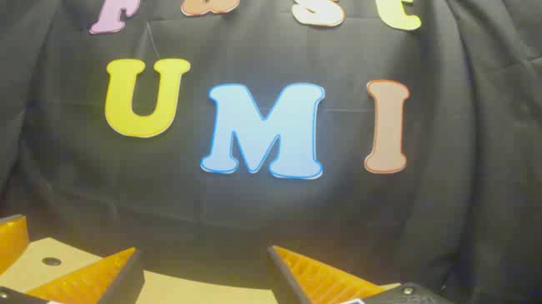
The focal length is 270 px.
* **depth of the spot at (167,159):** 805 millimeters
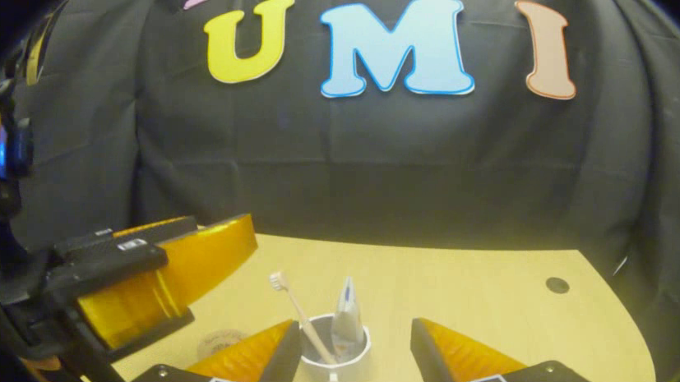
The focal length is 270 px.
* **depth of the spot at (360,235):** 715 millimeters
